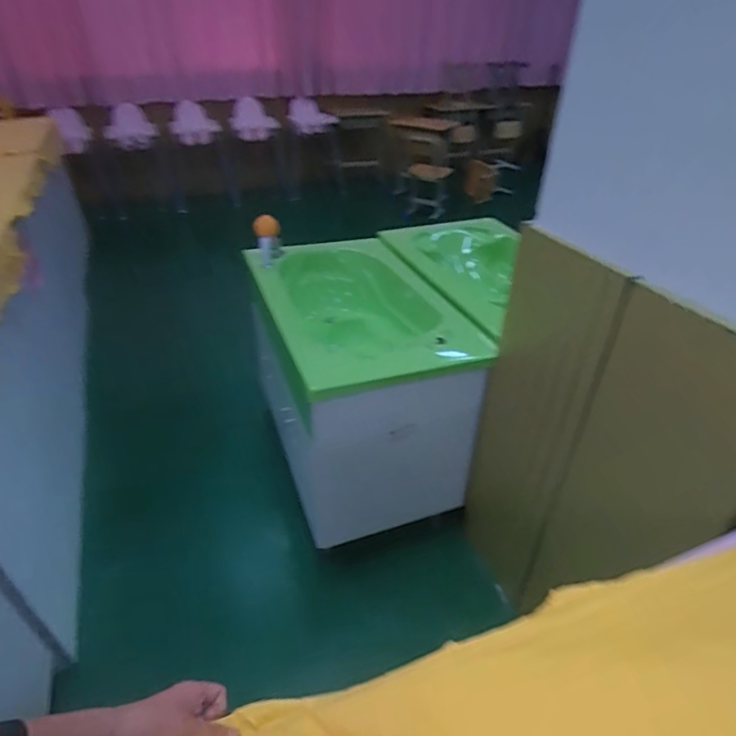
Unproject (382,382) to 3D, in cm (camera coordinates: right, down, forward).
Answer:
(3.6, 3.6, 121.6)

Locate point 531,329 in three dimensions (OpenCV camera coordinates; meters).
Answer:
(0.412, -0.096, 1.215)

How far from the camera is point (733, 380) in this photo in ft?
2.925

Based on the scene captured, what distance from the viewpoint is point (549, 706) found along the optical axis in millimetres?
493

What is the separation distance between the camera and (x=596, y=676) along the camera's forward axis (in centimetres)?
51.2

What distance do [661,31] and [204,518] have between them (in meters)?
1.768

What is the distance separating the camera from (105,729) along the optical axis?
0.451 metres

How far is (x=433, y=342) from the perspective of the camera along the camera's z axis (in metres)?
1.426

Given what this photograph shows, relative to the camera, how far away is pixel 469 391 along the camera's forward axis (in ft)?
4.560

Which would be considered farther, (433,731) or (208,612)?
(208,612)

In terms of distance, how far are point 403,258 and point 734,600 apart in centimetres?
157.7

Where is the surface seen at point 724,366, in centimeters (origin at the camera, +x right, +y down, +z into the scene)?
(65.6, -0.2, 88.4)

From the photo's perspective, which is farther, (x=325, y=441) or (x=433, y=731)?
(x=325, y=441)

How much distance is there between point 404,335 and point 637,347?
32.99 inches

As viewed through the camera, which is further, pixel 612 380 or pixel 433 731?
pixel 612 380

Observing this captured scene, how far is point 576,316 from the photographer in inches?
40.70

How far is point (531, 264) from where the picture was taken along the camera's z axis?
3.681ft

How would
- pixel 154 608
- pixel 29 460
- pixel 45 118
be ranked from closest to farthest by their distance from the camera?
pixel 29 460 < pixel 154 608 < pixel 45 118

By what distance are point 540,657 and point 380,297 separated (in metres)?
1.299

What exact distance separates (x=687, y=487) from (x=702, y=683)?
576 mm

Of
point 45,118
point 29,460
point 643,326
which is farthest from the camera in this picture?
point 45,118

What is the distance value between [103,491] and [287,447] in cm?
64.1

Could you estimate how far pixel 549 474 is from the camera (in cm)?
126.5
